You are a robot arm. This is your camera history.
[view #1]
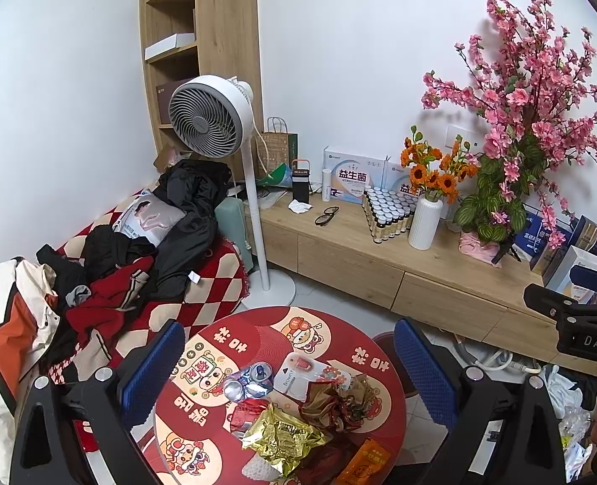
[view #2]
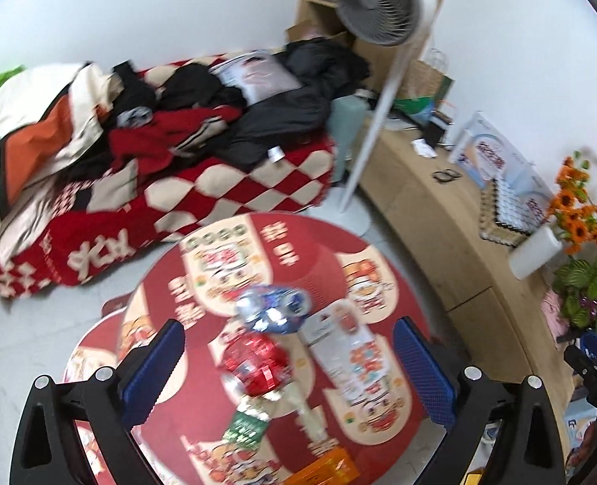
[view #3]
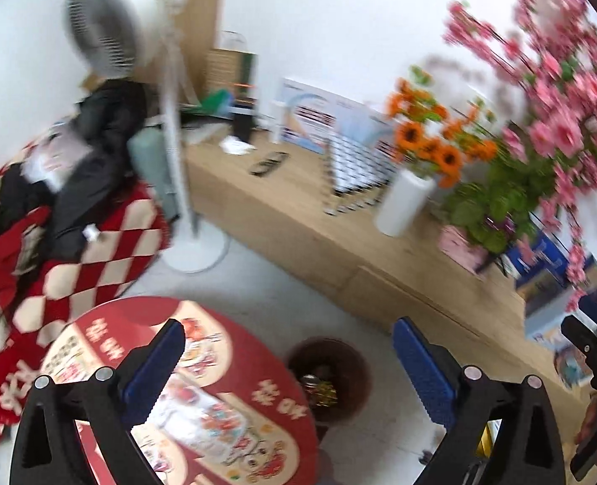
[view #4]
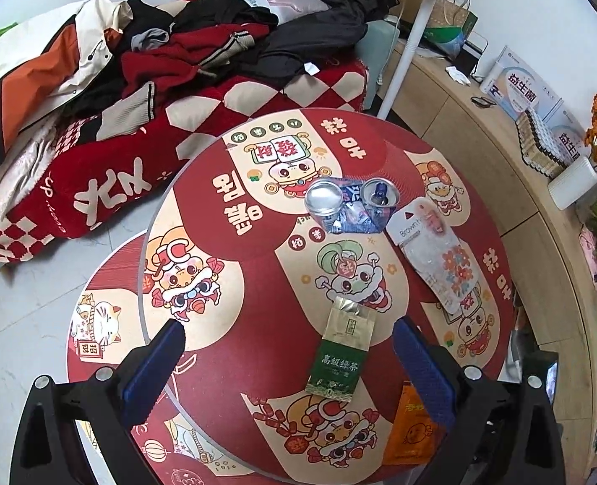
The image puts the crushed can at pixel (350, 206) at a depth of 33.7 centimeters.
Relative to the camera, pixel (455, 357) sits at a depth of 28.5 centimeters.
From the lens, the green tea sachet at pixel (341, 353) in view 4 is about 26.3 centimeters away.
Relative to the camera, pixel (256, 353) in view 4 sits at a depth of 26.0 centimeters.
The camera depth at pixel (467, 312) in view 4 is 31.4 centimeters.
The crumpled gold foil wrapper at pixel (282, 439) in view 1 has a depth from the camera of 37.0 centimeters.
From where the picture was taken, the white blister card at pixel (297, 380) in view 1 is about 53.4 centimeters away.
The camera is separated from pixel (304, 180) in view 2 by 94.5 centimeters.
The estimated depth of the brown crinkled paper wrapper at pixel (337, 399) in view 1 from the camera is 45.9 centimeters.
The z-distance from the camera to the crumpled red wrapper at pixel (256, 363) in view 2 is 35.1 centimeters.
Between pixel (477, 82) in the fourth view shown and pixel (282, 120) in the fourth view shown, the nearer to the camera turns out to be pixel (282, 120) in the fourth view shown.
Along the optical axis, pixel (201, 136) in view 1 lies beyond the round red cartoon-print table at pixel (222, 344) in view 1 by 9.9 centimeters.
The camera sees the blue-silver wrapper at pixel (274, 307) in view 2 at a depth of 42.6 centimeters.
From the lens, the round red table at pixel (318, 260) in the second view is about 50.7 centimeters away.
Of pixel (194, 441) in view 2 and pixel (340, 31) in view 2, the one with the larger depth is pixel (340, 31) in view 2.
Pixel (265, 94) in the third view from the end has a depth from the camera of 75.6 centimeters.
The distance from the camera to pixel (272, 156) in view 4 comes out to 36.6 centimeters.
